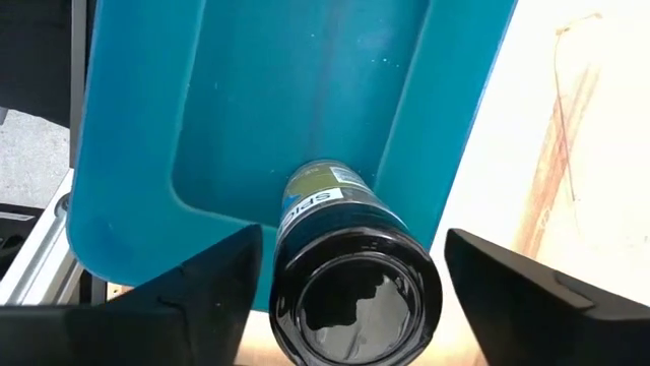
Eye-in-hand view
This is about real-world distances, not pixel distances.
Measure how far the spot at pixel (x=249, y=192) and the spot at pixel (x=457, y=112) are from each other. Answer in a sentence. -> distance from the spot at pixel (x=249, y=192) to the spot at pixel (x=457, y=112) is roughly 11 cm
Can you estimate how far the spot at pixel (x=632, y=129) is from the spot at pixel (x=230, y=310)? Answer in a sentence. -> Measured point to point, the spot at pixel (x=230, y=310) and the spot at pixel (x=632, y=129) are 24 cm apart.
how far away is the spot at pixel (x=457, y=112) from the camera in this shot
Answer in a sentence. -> In camera coordinates, the spot at pixel (x=457, y=112) has a depth of 13 cm.
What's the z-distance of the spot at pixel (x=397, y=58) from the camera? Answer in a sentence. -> The spot at pixel (x=397, y=58) has a depth from the camera of 17 cm.
